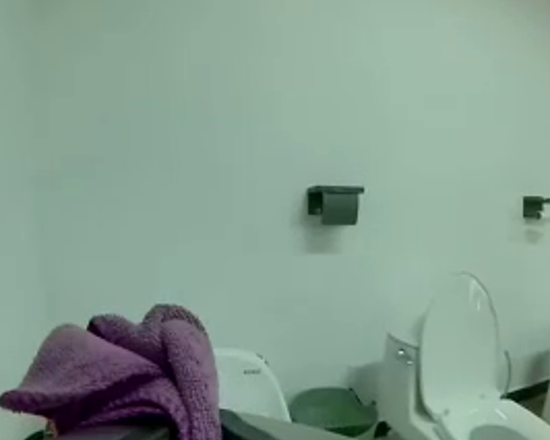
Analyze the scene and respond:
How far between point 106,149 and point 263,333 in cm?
92.5

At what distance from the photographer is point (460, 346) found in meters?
0.957

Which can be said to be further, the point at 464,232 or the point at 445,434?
the point at 464,232

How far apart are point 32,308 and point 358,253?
1268mm

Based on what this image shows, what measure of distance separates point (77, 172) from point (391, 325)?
1404mm

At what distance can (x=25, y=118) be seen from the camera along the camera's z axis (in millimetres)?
913

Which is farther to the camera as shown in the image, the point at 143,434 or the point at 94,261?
the point at 94,261

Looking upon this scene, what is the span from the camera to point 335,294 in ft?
4.039

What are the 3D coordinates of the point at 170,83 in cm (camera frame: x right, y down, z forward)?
(-36.4, -51.4, 107.6)

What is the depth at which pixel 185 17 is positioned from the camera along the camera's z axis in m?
1.080

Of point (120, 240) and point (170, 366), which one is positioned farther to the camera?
point (120, 240)

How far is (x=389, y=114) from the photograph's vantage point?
126.6 centimetres

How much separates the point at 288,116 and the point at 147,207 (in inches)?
24.42

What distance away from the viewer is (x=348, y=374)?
49.41 inches

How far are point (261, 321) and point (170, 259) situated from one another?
1.390 ft

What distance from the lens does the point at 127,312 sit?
3.464 feet

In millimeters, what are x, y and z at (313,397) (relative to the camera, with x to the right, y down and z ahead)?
(183, 717, 1183)

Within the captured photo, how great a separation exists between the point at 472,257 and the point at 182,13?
1.579 m

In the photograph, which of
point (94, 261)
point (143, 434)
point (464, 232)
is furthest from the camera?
point (464, 232)

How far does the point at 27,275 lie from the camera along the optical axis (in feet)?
2.878

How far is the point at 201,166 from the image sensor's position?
1108mm

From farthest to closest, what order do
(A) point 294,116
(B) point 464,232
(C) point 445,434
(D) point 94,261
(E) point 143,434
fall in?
1. (B) point 464,232
2. (A) point 294,116
3. (D) point 94,261
4. (C) point 445,434
5. (E) point 143,434

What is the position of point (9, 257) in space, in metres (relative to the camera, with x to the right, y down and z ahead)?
(-0.854, 0.104, 0.777)
